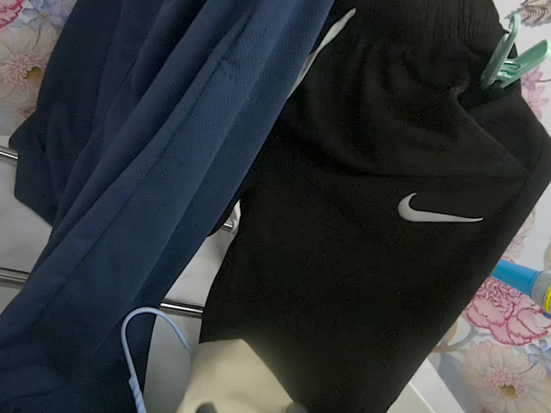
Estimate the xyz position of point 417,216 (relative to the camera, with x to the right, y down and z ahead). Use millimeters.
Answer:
(113, 6, 354)

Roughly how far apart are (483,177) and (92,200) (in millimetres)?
269

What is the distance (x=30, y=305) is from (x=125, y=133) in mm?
103

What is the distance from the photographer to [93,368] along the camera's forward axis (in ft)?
0.969

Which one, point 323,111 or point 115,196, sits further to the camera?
point 323,111

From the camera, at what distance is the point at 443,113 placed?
12.57 inches

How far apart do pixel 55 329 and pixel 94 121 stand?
0.269m

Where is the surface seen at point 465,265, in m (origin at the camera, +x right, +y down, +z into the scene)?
(0.141, 0.041, 0.333)

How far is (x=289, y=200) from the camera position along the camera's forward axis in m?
0.444

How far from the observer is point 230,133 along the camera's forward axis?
23.0 centimetres

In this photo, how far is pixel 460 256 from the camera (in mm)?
336

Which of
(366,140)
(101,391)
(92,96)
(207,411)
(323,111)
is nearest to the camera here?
(207,411)

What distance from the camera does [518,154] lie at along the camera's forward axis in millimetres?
312

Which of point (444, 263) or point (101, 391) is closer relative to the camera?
point (101, 391)

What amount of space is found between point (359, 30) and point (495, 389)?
65.2 centimetres

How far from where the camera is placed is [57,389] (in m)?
0.283

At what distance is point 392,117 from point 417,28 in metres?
0.070

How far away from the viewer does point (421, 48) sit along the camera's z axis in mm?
350

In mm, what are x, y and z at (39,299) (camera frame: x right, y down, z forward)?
(-130, 47, 231)

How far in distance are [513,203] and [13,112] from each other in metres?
0.609

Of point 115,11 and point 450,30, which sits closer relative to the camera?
point 450,30

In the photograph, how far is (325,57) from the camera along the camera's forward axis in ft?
1.303

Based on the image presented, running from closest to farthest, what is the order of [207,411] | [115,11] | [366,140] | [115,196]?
[207,411]
[115,196]
[366,140]
[115,11]
